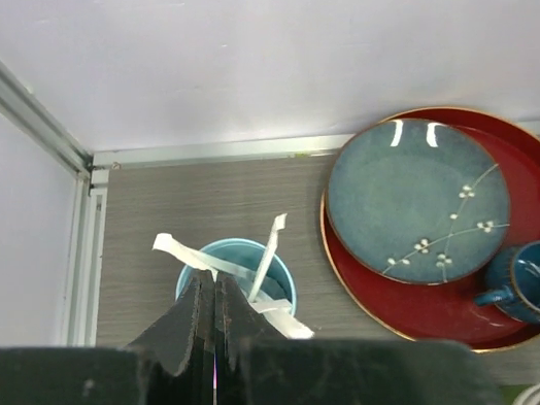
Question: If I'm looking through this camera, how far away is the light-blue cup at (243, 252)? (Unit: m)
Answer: I'd say 0.374 m.

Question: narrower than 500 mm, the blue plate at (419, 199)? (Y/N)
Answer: Y

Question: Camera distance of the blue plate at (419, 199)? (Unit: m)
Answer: It's about 0.493 m away.

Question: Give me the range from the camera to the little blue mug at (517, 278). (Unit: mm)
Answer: The depth is 439 mm.

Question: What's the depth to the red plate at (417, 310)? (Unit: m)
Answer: 0.461 m from the camera.

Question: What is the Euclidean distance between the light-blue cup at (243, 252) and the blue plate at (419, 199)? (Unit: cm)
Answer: That's roughly 25.8 cm.

